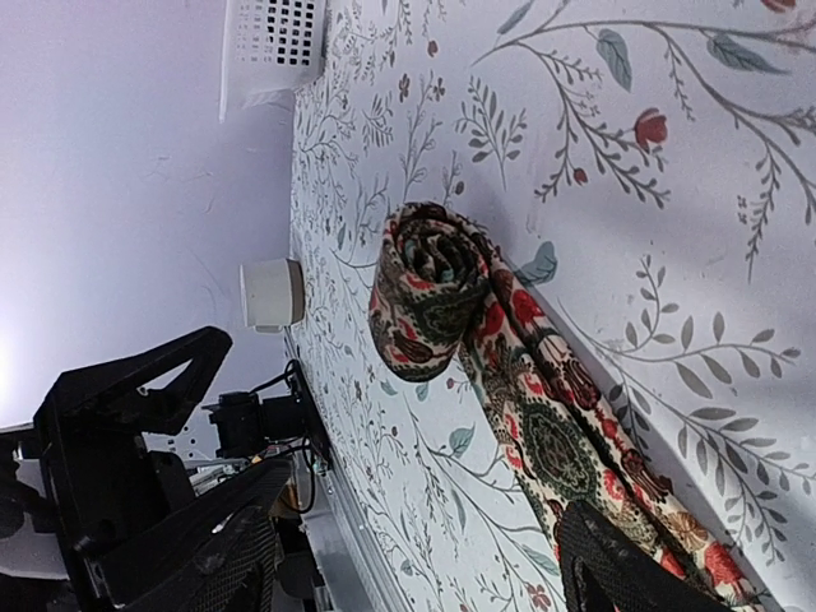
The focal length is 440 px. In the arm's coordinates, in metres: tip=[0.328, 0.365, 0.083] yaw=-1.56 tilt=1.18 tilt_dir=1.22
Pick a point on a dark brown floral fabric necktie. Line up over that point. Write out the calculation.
Dark brown floral fabric necktie: at (446, 296)
Spot straight below the gripper: (599, 463)
Offset right in the image ~ -0.050 m
Offset up in the image ~ 0.049 m
Image right, in the arm's axes = (cos(yaw), sin(yaw)) = (cos(-1.56), sin(-1.56)) = (0.011, -1.000)
Image up, in the arm's axes = (-sin(yaw), cos(yaw)) = (1.000, 0.011)
Move = offset right * image right + offset up * image up = -0.050 * (0.011, -1.000) + 0.049 * (1.000, 0.011) = (0.048, 0.051) m
Target = tip + move = (0.328, 0.365) + (0.048, 0.051) = (0.376, 0.416) m
Length of the move = sqrt(0.048**2 + 0.051**2) = 0.070 m
Lined up before moving (within 0.02 m)? 0.070 >= 0.02, so no
